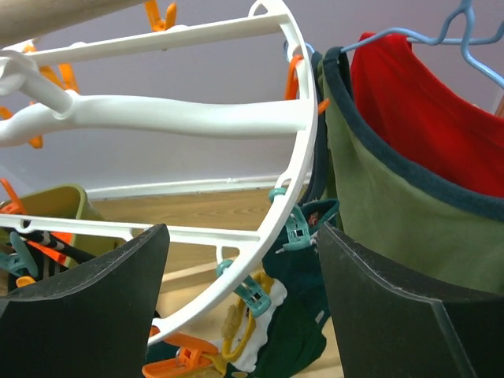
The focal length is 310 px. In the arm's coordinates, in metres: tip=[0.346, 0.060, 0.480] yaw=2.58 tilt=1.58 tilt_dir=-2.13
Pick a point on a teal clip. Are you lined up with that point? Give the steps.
Teal clip: pixel (257, 301)
Spot straight below the gripper: (259, 268)
Error right in the image ~ -0.011 m
Error up in the image ~ -0.001 m
Image right, in the arm's axes = (cos(yaw), sin(yaw)) = (cos(2.58), sin(2.58)) = (-0.846, 0.533)
Image up, in the arm's axes = (-sin(yaw), cos(yaw)) = (-0.533, -0.846)
Move = error right * image right + error up * image up = -0.011 * (-0.846, 0.533) + (-0.001) * (-0.533, -0.846) = (0.010, -0.005) m
Goal = tip + move = (0.346, 0.060) + (0.010, -0.005) = (0.356, 0.055) m
Length of the move = sqrt(0.010**2 + (-0.005)**2) = 0.011 m
Lined up (within 0.02 m)? 0.011 < 0.02, so yes
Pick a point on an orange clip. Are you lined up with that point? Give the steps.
Orange clip: pixel (190, 360)
Spot straight below the gripper: (259, 268)
Error right in the image ~ -0.065 m
Error up in the image ~ -0.032 m
Image right, in the arm's axes = (cos(yaw), sin(yaw)) = (cos(2.58), sin(2.58)) = (-0.846, 0.533)
Image up, in the arm's axes = (-sin(yaw), cos(yaw)) = (-0.533, -0.846)
Move = error right * image right + error up * image up = -0.065 * (-0.846, 0.533) + (-0.032) * (-0.533, -0.846) = (0.072, -0.008) m
Goal = tip + move = (0.346, 0.060) + (0.072, -0.008) = (0.418, 0.052) m
Length of the move = sqrt(0.072**2 + (-0.008)**2) = 0.072 m
Lined up (within 0.02 m)? 0.072 >= 0.02, so no
